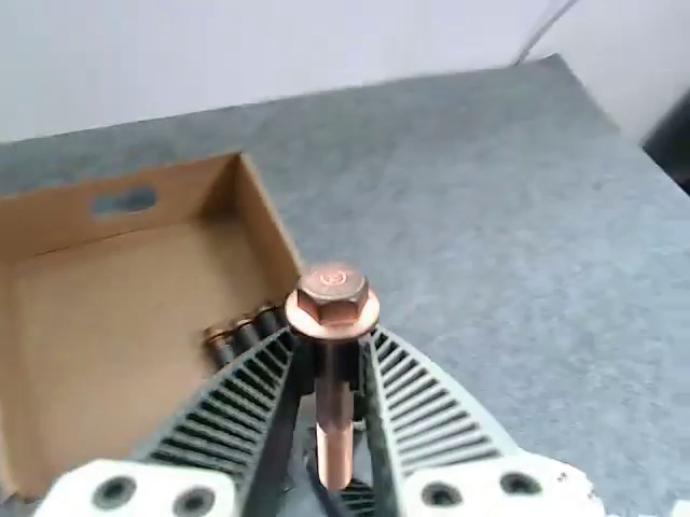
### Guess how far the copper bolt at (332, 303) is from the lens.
11.0 centimetres.

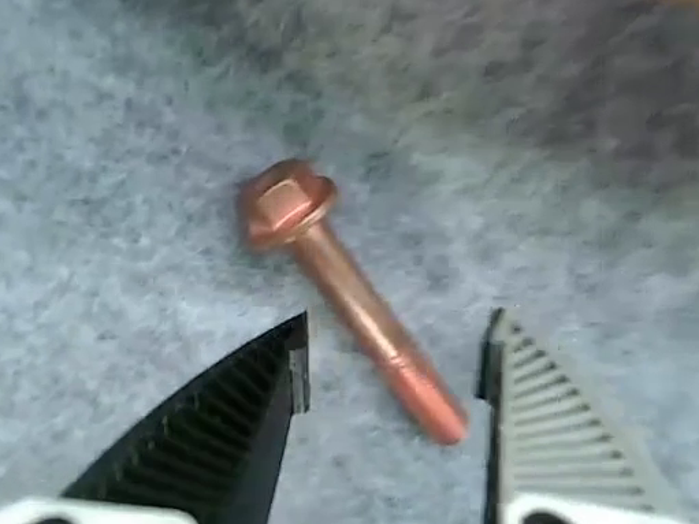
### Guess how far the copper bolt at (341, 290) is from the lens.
12.1 centimetres.

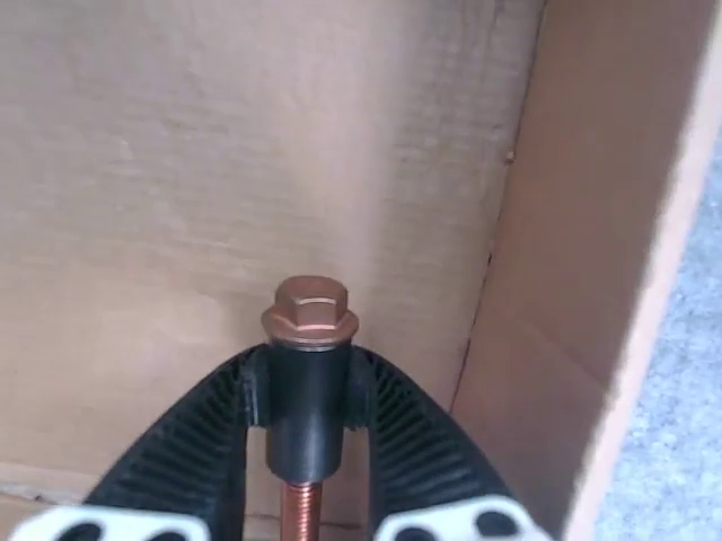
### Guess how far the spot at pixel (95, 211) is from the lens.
14.8 centimetres.

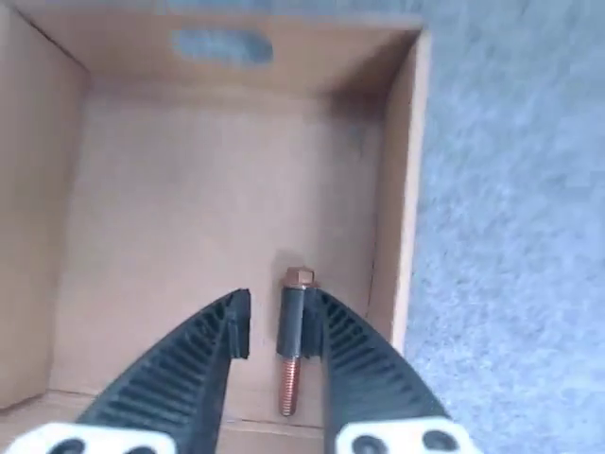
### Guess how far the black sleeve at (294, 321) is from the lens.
21.9 centimetres.

